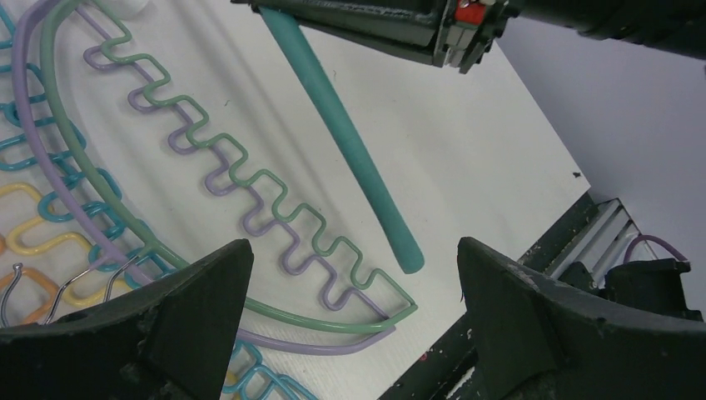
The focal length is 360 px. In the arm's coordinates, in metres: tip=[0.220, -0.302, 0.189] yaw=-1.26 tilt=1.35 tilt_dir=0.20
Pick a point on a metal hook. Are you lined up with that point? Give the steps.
Metal hook: at (18, 266)
Going straight down, the gripper lands at: (260, 306)
Error right in the picture ≈ -0.158 m
Error up in the picture ≈ 0.015 m
Picture right, in the arm's axes = (cos(yaw), sin(yaw)) = (cos(-1.26), sin(-1.26)) = (0.306, -0.952)
Picture up, in the arm's axes = (-sin(yaw), cos(yaw)) = (0.952, 0.306)
Move = error right × picture right + error up × picture up = -0.158 × (0.306, -0.952) + 0.015 × (0.952, 0.306) = (-0.034, 0.155) m
Target = tip + move = (0.220, -0.302) + (-0.034, 0.155) = (0.186, -0.147) m
Distance to move = √((-0.034)² + 0.155²) = 0.159 m
Lined up (within 0.02 m)? 0.159 ≥ 0.02, so no
